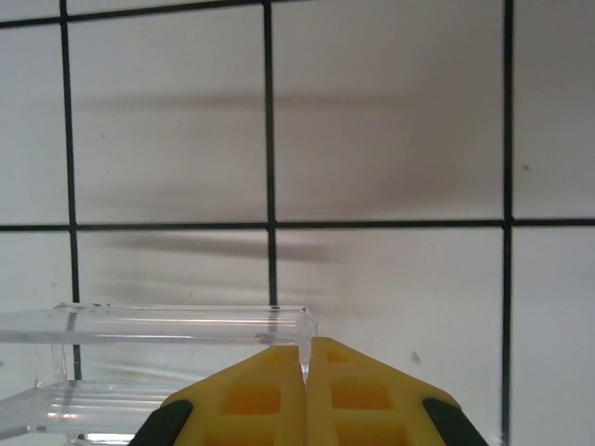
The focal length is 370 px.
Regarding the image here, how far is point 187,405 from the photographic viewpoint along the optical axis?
62 millimetres

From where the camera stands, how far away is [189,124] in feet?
0.55

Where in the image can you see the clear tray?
(186, 321)

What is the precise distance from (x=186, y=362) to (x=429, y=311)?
0.373 ft

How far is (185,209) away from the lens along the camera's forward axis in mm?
170

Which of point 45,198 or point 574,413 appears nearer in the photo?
point 574,413

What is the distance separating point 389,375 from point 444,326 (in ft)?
0.32

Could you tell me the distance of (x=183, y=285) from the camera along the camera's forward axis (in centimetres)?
17.1

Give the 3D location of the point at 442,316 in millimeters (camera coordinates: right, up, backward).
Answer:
(62, -38, -156)

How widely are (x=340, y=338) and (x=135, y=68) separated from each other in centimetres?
15.6

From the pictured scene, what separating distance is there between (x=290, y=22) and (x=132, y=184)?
0.10 meters

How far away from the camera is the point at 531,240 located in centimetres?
15.0

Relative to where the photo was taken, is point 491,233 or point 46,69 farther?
point 46,69

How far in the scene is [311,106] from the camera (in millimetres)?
160

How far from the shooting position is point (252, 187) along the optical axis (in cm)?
16.5

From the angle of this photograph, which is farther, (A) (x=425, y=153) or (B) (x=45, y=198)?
(B) (x=45, y=198)

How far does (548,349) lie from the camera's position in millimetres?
151

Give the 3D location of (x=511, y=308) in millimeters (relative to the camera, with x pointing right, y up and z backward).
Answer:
(90, -34, -152)
